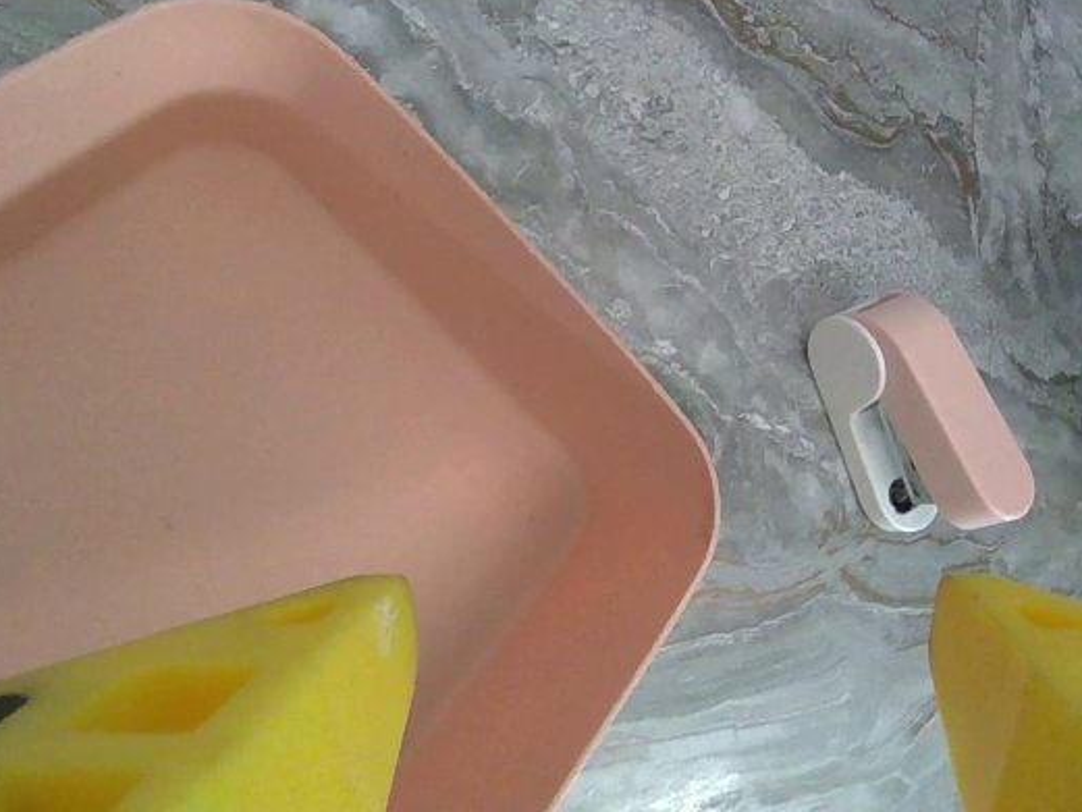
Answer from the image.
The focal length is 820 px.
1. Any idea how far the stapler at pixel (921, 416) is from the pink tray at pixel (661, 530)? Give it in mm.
81 millimeters or so.
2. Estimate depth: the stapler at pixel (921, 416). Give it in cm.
It's 20.8 centimeters away.
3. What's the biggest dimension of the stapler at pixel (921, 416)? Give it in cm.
About 6.3 centimeters, I think.
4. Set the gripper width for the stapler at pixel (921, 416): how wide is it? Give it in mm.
Best guess: 42 millimeters.
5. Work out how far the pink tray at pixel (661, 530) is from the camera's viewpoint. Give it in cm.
I'd estimate 16.5 centimeters.
